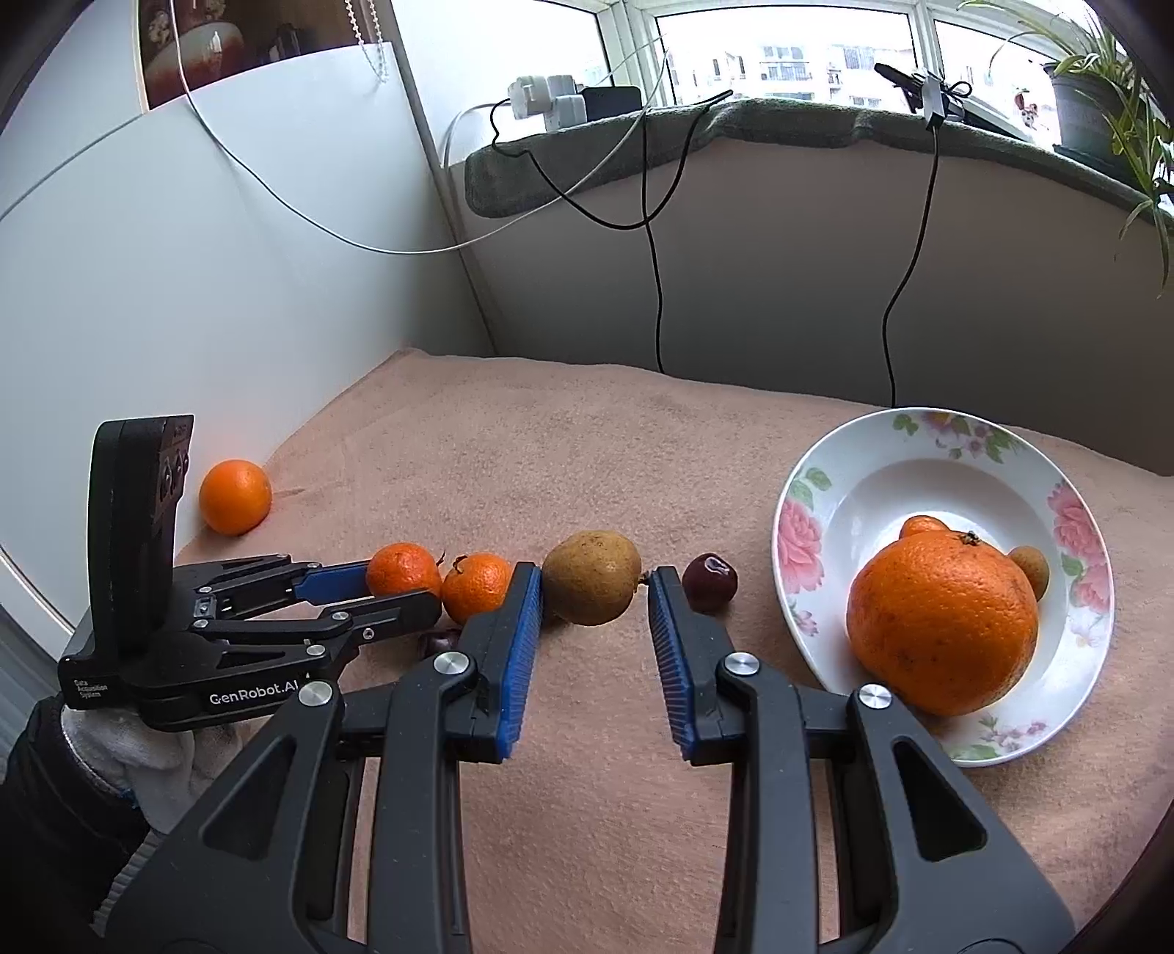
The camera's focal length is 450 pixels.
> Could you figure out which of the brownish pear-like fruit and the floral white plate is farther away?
The floral white plate
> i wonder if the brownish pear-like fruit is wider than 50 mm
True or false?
False
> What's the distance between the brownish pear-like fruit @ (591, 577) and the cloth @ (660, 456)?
Roughly 159 mm
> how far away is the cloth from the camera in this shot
Roughly 262 mm
